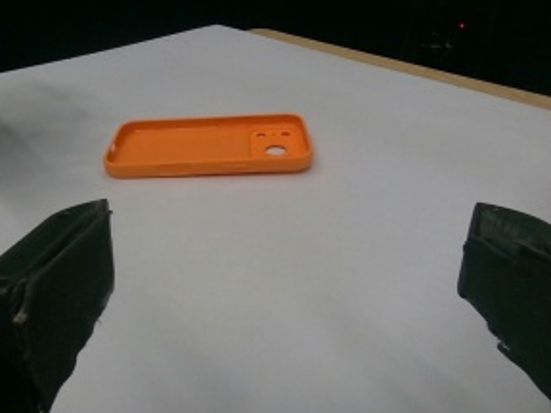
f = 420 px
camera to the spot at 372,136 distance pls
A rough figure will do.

35cm.

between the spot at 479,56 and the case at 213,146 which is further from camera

The spot at 479,56.

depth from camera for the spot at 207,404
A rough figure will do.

16cm.

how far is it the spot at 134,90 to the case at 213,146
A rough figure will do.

16cm.

